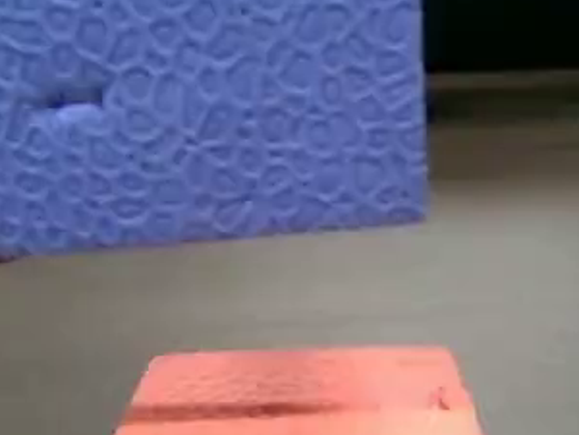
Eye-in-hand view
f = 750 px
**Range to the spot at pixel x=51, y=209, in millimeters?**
86 mm.

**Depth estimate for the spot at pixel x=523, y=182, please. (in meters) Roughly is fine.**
0.53 m.

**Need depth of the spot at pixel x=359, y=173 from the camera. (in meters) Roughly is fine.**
0.08 m.

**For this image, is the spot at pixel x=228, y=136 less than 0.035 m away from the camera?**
No.

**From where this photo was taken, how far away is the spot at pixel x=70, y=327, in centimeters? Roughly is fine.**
32 cm.

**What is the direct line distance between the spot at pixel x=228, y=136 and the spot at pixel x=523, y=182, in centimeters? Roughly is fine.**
48 cm.

